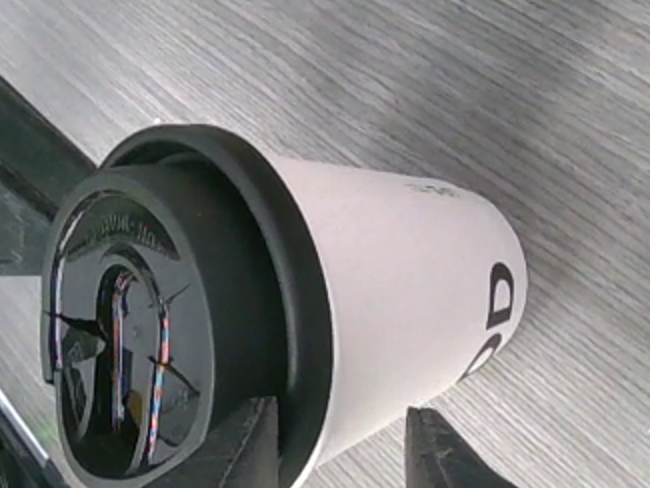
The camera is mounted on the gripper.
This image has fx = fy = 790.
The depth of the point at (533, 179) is 23.7 centimetres.
